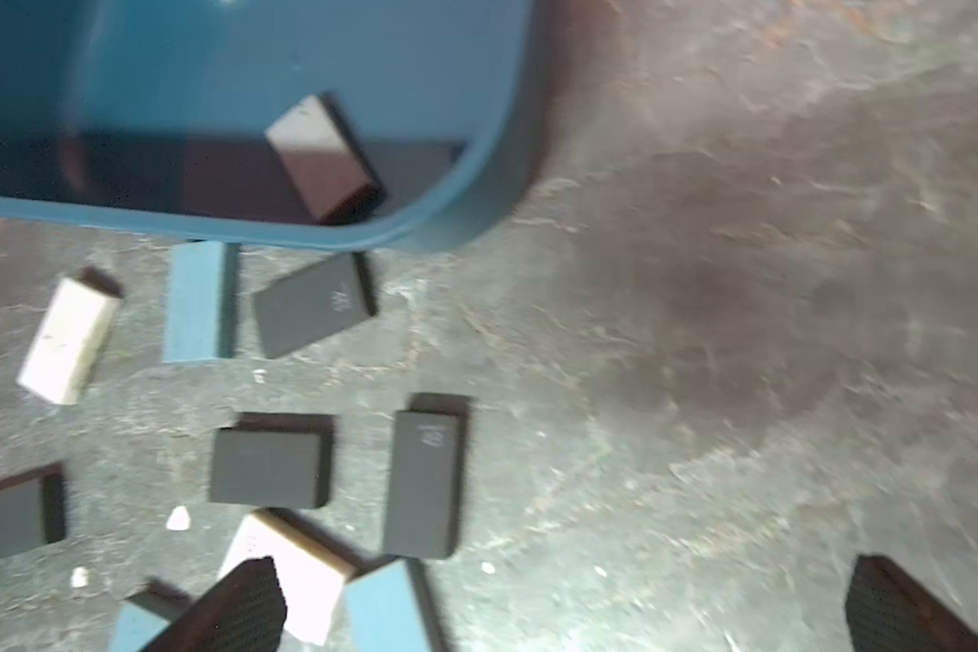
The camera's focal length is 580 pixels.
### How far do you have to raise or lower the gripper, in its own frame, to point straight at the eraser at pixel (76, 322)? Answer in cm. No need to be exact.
4cm down

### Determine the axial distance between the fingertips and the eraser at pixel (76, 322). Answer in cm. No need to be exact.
14cm

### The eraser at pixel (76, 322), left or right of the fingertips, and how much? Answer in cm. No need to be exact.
20cm left

